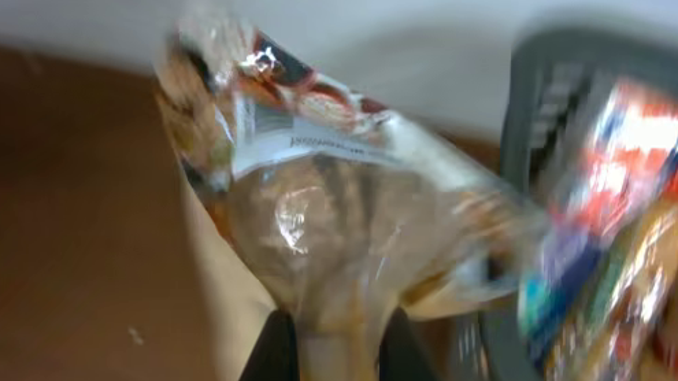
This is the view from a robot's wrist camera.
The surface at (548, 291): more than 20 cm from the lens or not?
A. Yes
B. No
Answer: A
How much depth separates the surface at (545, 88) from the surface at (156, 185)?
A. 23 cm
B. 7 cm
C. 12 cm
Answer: A
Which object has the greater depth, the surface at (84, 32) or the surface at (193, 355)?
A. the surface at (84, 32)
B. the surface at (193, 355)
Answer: A
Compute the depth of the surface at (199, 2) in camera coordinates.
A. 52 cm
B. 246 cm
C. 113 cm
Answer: A
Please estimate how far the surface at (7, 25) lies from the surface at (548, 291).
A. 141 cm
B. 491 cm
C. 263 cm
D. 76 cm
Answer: D
